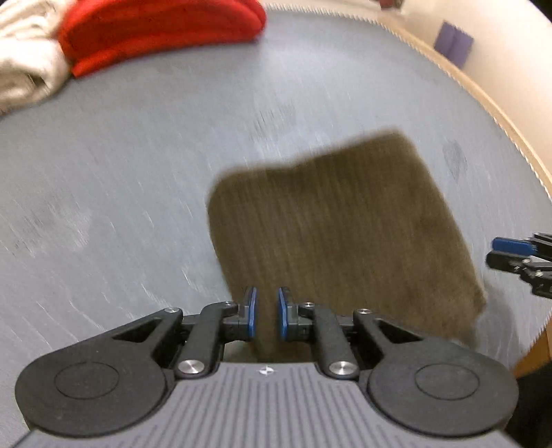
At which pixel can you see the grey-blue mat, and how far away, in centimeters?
(137,172), 31.6 centimeters

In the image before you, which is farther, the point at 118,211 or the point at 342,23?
the point at 342,23

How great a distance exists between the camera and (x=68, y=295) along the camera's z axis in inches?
8.57

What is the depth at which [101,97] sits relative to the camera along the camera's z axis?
0.42 m

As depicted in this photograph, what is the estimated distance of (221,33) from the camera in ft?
1.76

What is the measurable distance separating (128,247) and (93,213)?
0.266ft

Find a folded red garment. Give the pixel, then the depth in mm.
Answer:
(161,31), 474 mm

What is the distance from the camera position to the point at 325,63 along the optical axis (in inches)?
22.04

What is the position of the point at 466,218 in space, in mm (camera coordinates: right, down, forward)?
(322, -20, 333)

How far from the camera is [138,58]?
52.7 centimetres

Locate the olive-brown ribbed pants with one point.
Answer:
(338,220)

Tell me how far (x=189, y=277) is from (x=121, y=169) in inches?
7.82

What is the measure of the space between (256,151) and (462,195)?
360mm

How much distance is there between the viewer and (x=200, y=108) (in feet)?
1.31

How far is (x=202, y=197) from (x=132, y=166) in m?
0.12

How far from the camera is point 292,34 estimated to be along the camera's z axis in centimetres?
67.7

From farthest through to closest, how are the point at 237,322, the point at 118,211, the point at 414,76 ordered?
the point at 414,76 → the point at 118,211 → the point at 237,322

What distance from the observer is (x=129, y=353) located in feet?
0.20

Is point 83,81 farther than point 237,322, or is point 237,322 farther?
point 83,81

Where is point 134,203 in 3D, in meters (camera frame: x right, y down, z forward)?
(-0.170, -0.035, 0.290)
